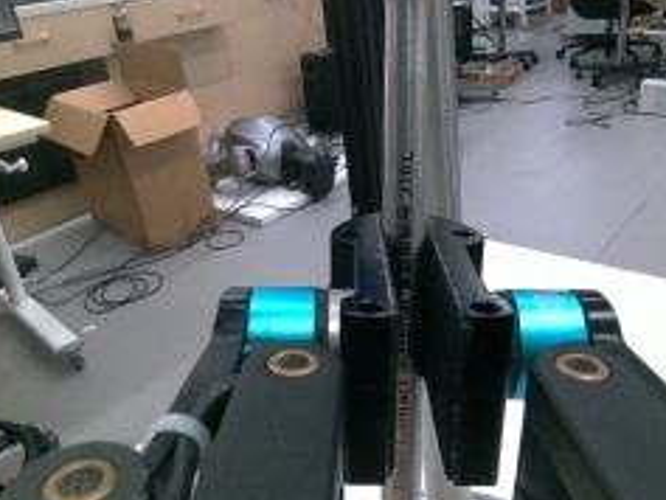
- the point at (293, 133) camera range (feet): 8.2
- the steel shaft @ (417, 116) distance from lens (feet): 0.3
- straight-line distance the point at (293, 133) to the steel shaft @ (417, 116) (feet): 8.1
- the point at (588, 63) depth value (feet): 12.3
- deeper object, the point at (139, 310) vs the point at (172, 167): point at (172, 167)
